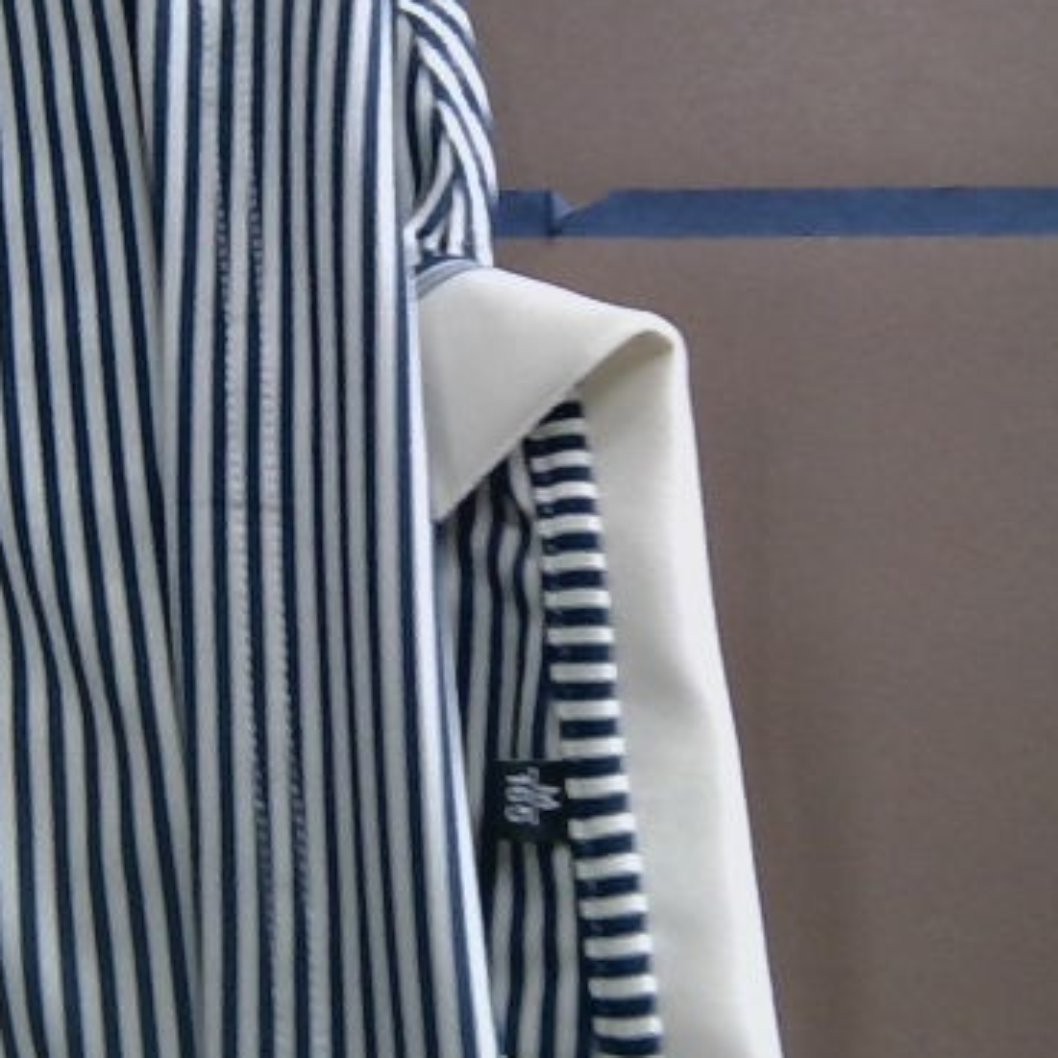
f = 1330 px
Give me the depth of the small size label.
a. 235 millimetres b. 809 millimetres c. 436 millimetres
a
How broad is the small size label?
13 millimetres
